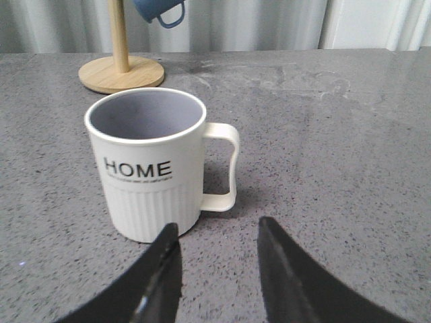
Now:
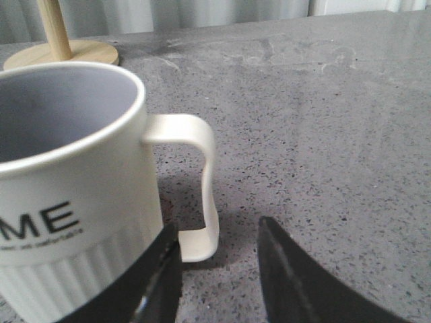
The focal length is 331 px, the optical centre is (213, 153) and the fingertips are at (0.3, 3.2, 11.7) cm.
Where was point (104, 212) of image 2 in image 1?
[179, 172]
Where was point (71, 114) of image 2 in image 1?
[159, 118]
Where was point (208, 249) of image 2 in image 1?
[228, 205]
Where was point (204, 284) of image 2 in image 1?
[224, 225]
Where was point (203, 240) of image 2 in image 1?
[225, 200]
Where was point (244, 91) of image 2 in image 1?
[259, 109]
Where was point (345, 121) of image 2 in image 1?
[330, 137]
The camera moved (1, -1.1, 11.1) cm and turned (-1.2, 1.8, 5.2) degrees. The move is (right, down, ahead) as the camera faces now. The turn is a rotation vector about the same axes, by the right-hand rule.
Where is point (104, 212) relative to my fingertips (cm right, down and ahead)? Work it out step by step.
Match in image 1: (179, 172)
Lens distortion: small
Corrected for the turn = (179, 172) rotated by (1.2, -1.8, -5.2) degrees = (170, 169)
Disparity in x = 170 - 104 = 66 px
Pixels from centre = 170 - 213 = -43 px
Depth = (focal length · move right - pixels from centre · move ahead) / disparity = (331 · 1 - (-43) · 11.1) / 66 = (331 - (-477.3)) / 66 = 808.3 / 66 = 12.2 cm
Right of the camera = (x - centre x) · depth / focal length = (104 - 213) · 12.2 / 331 = -4.0 cm
Down from the camera = (y - centre y) · depth / focal length = (212 - 153) · 12.2 / 331 = 2.2 cm
Offset = (right, down, depth) - fingertips = (-4.0, 2.2, 12.2) - (0.3, 3.2, 11.7) = (-4.3, -1.0, 0.5) cm
If I closed now, would that point be between the fingertips? maybe
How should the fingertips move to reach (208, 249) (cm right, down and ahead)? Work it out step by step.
Match in image 1: (228, 205)
Lens distortion: small
Corrected for the turn = (228, 205) rotated by (1.2, -1.8, -5.2) degrees = (222, 197)
Disparity in y = 197 - 249 = -52 px
Pixels from centre = 197 - 153 = 44 px
Depth = (focal length · move down - pixels from centre · move ahead) / disparity = (331 · (-1.1) - 44 · 11.1) / (-52) = (-364.1 - 488.4) / (-52) = -852.5 / (-52) = 16.4 cm
Right of the camera = (x - centre x) · depth / focal length = (208 - 213) · 16.4 / 331 = -0.2 cm
Down from the camera = (y - centre y) · depth / focal length = (249 - 153) · 16.4 / 331 = 4.8 cm
Offset = (right, down, depth) - fingertips = (-0.2, 4.8, 16.4) - (0.3, 3.2, 11.7) = (-0.5, 1.6, 4.7) cm
If I closed now, would that point be between the fingertips? no
